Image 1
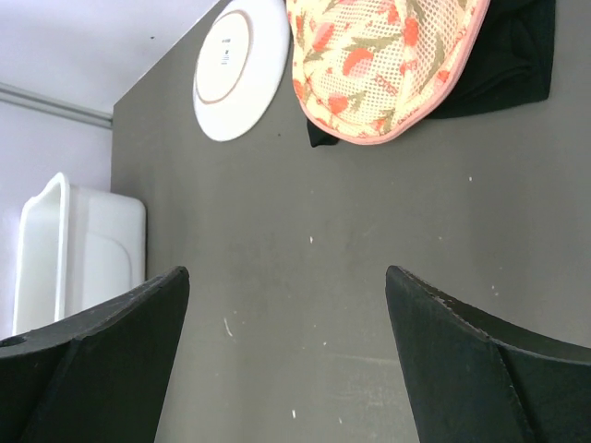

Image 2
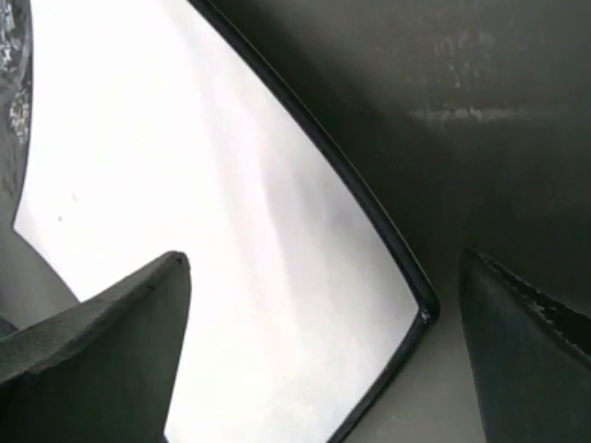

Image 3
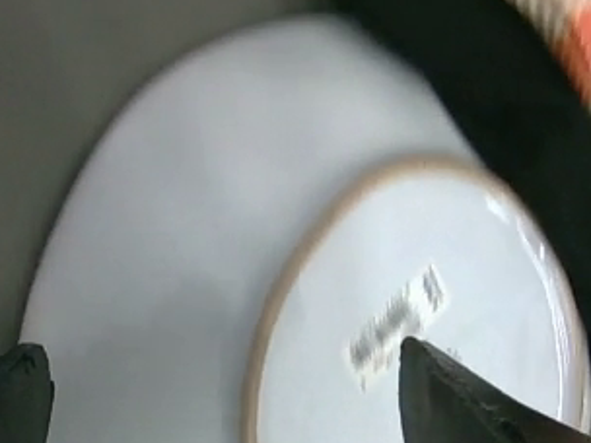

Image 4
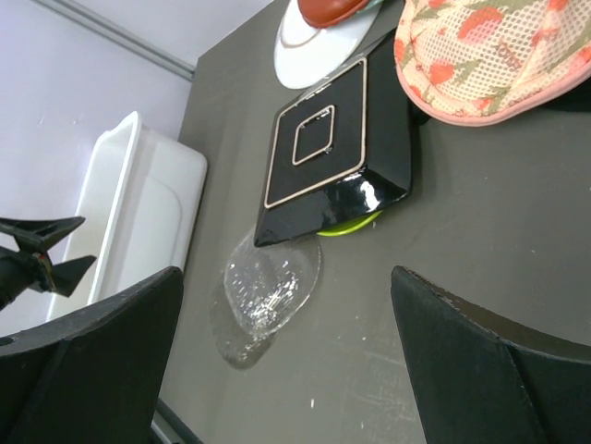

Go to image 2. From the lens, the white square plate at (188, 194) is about 8.5 in away.
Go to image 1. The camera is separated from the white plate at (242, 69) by 18.3 in.
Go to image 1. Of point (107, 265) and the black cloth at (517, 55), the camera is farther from point (107, 265).
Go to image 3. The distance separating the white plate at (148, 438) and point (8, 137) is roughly 3.0 in.
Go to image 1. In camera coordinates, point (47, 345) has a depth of 2.8 in.
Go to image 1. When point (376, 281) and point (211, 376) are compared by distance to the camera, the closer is point (376, 281).
